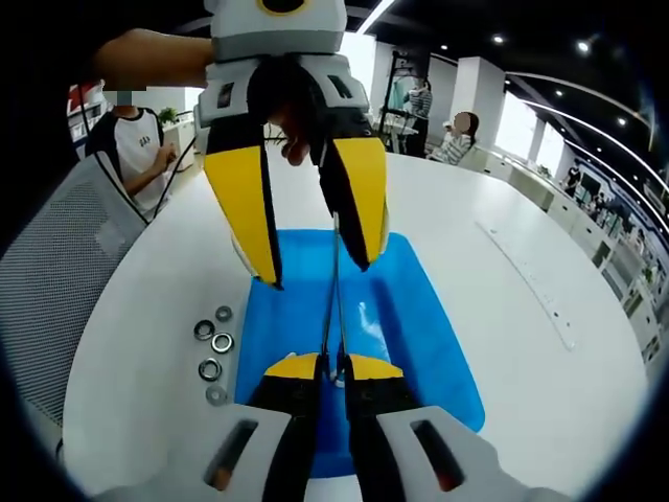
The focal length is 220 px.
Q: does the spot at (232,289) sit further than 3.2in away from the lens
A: Yes
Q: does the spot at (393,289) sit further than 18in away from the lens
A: No
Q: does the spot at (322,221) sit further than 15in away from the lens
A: No
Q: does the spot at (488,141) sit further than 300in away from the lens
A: No
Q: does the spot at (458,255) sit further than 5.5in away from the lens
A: Yes
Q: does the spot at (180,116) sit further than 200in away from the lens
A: No
